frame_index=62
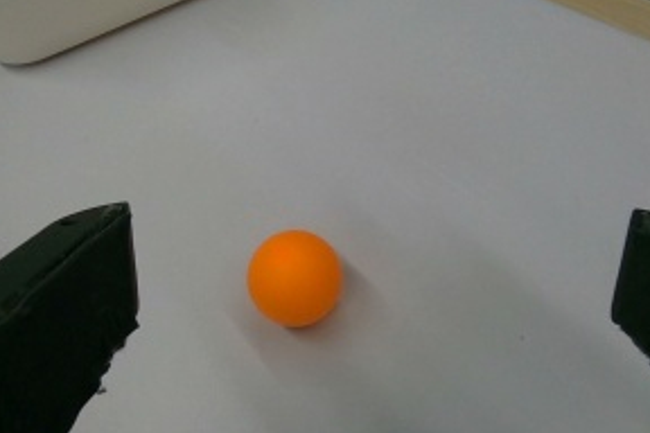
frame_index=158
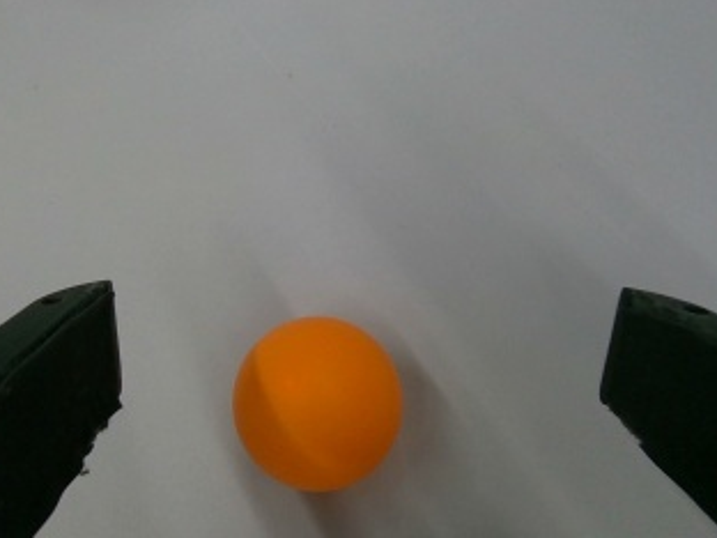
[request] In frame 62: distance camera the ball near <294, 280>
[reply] 19.5 centimeters
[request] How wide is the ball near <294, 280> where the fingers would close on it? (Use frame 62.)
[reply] 3.9 centimeters
